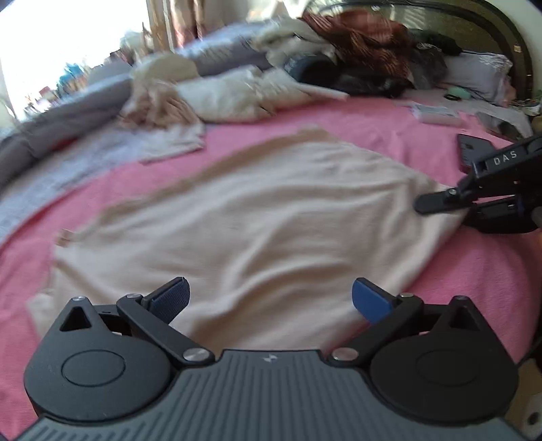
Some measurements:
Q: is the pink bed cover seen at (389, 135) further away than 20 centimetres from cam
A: Yep.
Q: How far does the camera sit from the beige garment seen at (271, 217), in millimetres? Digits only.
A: 217
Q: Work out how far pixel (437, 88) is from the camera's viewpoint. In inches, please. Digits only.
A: 25.4
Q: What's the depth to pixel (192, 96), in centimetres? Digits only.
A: 54.0
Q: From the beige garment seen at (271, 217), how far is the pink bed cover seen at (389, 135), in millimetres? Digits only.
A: 272
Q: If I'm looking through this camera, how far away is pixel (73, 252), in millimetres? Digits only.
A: 197
